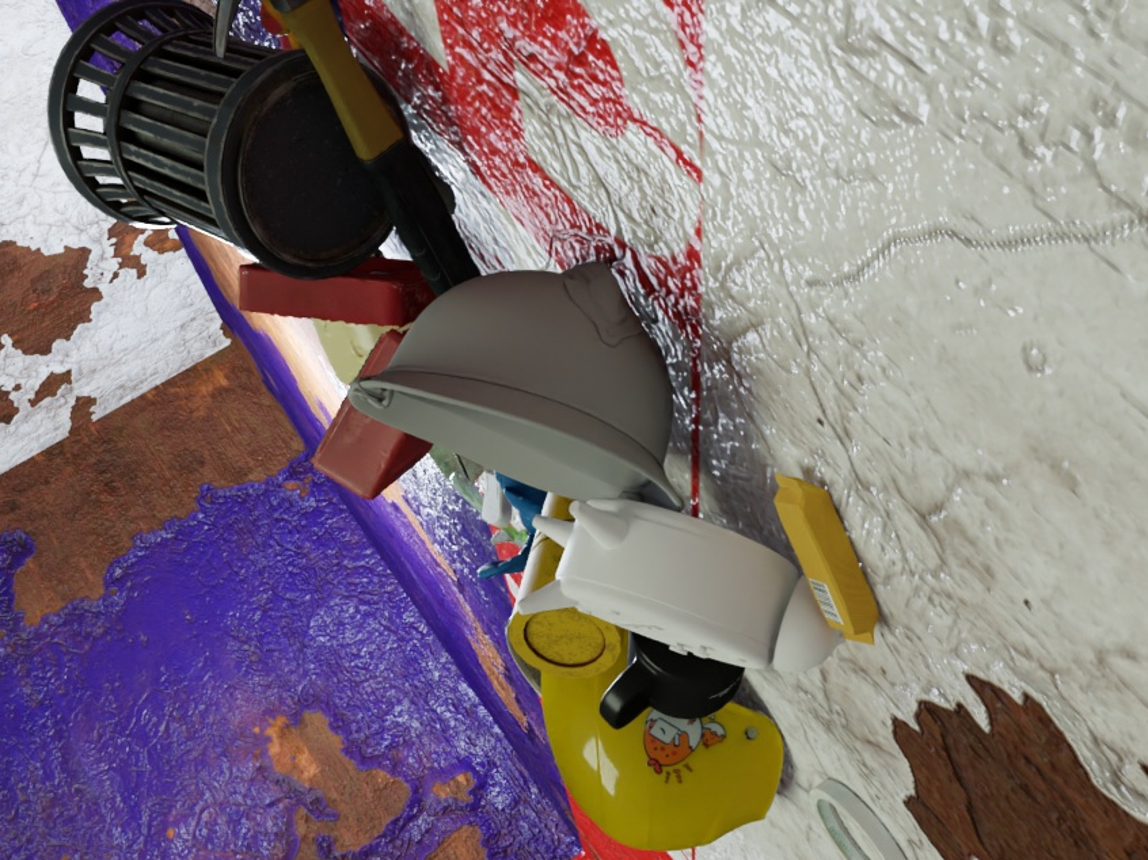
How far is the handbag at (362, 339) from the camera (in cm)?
117.5
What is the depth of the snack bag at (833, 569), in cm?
60.9
